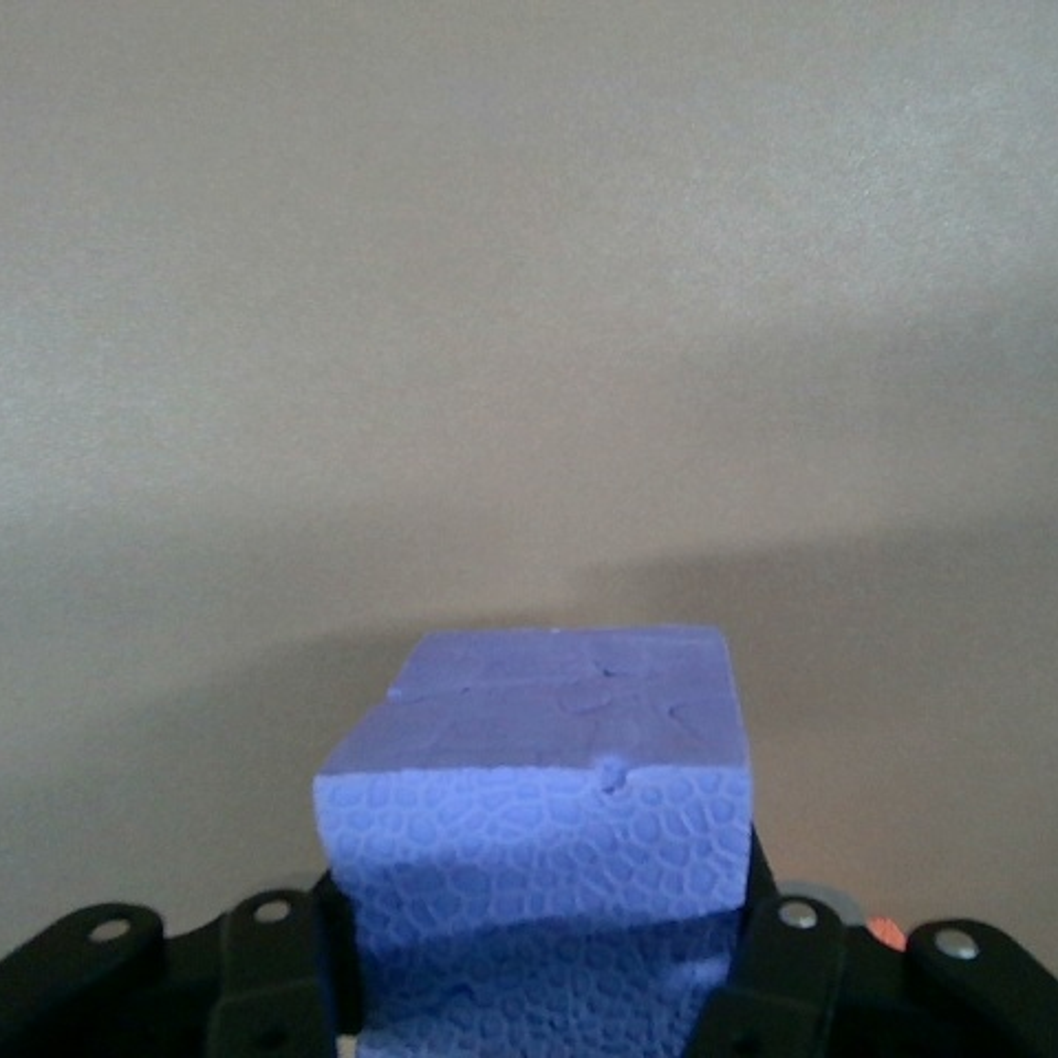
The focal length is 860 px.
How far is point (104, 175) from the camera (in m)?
0.213
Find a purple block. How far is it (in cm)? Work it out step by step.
Location: (536, 810)
Edges: (325, 840), (748, 840)
Size in pixels = 748 - 325 = 423 px
True size ≈ 5.7 cm
Distance = focal length * true size / size in pixels = 860 * 5.7 / 423 = 11.6 cm
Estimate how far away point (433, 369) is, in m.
0.229
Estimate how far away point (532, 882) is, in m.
0.112
